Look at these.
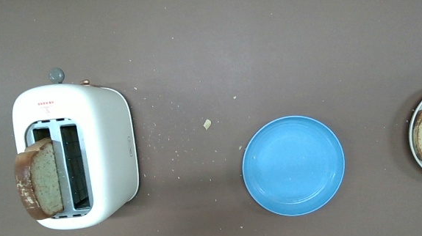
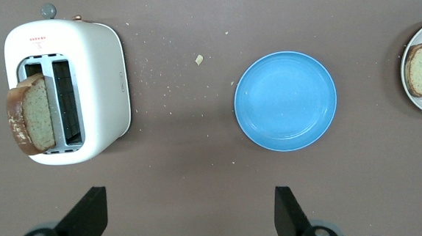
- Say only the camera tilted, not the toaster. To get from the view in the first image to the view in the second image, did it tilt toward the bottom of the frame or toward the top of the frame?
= toward the bottom of the frame
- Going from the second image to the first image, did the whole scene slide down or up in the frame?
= down
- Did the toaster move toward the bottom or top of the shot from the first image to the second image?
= top
